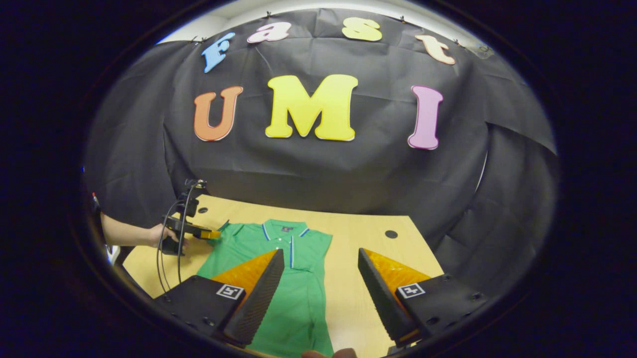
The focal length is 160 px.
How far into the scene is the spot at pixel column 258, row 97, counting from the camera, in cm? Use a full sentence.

The distance between the lens and the spot at pixel column 258, row 97 is 52.8 centimetres.

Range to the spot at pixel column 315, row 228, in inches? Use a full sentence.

The spot at pixel column 315, row 228 sits 23.6 inches from the camera.

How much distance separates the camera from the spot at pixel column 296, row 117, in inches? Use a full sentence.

Along the camera's viewing axis, the spot at pixel column 296, row 117 is 21.9 inches out.

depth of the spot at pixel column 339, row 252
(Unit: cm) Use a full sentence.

In camera coordinates, the spot at pixel column 339, row 252 has a depth of 48.1 centimetres.

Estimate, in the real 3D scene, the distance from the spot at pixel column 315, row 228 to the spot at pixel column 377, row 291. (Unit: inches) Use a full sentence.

Going straight from the spot at pixel column 315, row 228 to the spot at pixel column 377, row 291 covers 21.2 inches.

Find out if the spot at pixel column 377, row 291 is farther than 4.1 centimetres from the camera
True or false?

True

